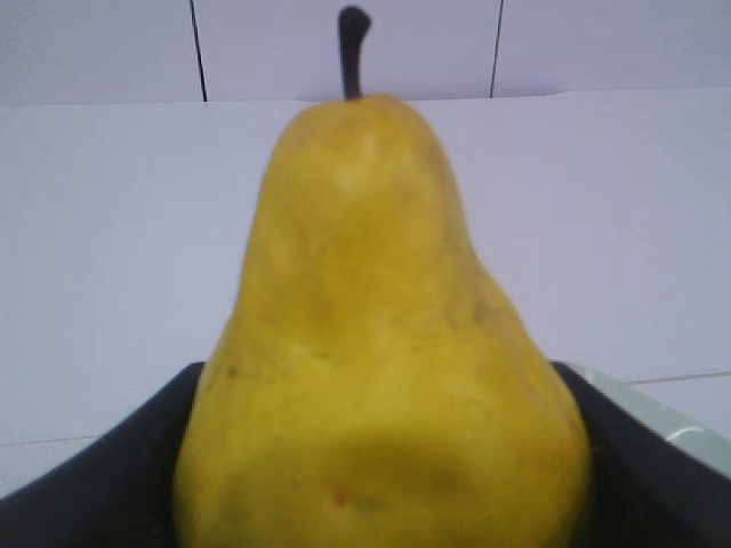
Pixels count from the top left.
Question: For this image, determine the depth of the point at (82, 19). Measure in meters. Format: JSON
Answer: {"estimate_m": 0.660}

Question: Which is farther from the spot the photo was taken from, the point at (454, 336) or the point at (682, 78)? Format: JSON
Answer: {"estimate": "point at (682, 78)"}

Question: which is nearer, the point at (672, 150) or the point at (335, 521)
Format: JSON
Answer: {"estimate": "point at (335, 521)"}

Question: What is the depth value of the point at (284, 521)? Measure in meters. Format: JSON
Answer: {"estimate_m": 0.070}

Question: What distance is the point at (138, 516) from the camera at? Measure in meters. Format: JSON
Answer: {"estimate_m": 0.082}

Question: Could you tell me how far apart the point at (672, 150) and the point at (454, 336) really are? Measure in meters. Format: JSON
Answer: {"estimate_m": 0.603}

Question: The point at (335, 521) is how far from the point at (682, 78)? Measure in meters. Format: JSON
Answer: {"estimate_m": 0.906}

